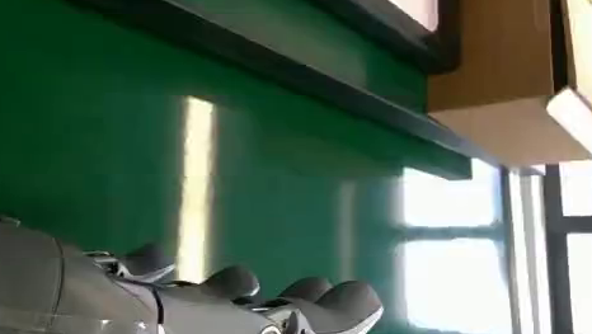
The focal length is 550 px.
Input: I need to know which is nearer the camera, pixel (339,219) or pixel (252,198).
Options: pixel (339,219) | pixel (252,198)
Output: pixel (252,198)
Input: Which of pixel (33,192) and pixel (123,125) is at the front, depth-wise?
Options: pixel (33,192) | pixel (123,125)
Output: pixel (33,192)
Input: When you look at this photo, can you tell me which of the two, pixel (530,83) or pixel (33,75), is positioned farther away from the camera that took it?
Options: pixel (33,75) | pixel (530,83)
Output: pixel (530,83)
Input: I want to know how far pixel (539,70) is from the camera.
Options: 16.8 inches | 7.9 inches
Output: 16.8 inches
